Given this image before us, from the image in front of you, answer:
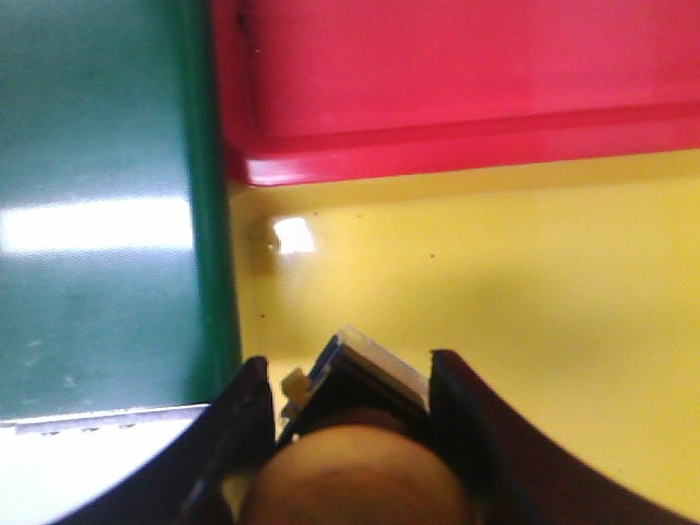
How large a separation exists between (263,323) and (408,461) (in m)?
0.19

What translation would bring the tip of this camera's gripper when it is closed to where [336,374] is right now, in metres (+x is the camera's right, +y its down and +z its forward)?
(-0.005, -0.006, -0.007)

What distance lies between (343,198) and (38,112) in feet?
0.42

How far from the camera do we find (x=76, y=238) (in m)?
0.19

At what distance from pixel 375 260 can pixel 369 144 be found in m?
0.06

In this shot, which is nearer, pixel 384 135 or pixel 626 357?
pixel 384 135

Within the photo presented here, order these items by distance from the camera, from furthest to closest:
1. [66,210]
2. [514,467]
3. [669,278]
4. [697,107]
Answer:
[669,278]
[697,107]
[66,210]
[514,467]

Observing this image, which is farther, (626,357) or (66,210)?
(626,357)

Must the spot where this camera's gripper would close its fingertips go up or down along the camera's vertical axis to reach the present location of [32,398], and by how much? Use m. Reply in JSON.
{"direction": "down", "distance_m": 0.021}

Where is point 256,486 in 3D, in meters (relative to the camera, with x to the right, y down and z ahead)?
(-0.014, 0.038, 0.087)

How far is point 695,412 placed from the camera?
26.8 centimetres

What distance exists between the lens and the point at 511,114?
0.838 ft

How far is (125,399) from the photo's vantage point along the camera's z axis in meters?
0.19

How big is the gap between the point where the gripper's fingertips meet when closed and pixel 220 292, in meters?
0.10

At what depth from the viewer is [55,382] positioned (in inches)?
7.62

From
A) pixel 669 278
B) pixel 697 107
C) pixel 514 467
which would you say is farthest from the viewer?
pixel 669 278

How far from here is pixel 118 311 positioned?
0.633 ft

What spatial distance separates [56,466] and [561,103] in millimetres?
300

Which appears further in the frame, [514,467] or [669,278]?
[669,278]

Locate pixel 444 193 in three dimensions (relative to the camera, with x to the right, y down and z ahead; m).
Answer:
(0.047, -0.027, 0.256)

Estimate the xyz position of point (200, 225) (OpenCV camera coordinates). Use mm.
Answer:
(-52, -9, 192)

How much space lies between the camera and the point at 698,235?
0.26 m

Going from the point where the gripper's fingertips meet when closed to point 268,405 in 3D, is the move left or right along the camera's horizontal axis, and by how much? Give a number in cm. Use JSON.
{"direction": "left", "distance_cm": 1.7}

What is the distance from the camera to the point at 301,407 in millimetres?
111

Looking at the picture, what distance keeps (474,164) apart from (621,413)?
5.82 inches

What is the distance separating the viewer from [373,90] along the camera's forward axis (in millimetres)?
253

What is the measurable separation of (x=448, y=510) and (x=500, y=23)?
9.08 inches
